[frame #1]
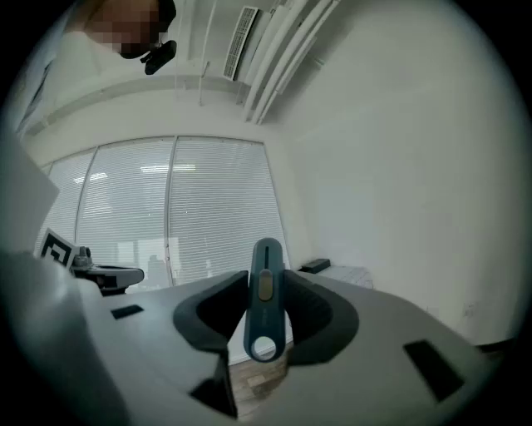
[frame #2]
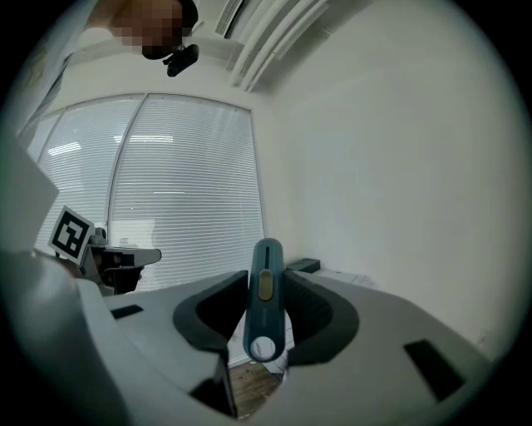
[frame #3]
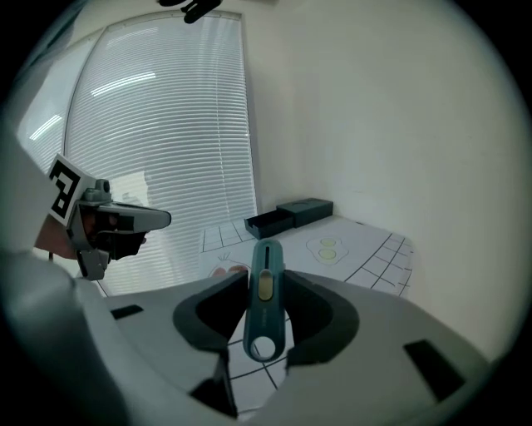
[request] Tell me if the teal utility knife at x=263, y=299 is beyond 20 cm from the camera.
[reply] No.
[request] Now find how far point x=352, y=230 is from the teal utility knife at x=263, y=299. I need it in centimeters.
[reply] 44.8 cm.
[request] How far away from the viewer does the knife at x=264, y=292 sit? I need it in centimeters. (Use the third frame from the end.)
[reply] 9.0 cm.
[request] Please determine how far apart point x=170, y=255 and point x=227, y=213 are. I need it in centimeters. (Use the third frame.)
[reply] 37.6 cm.
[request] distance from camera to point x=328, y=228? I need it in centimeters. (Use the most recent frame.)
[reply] 44.4 cm.
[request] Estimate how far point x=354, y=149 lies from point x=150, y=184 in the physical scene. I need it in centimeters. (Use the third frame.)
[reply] 87.9 cm.
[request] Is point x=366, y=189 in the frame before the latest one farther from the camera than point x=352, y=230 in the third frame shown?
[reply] Yes.
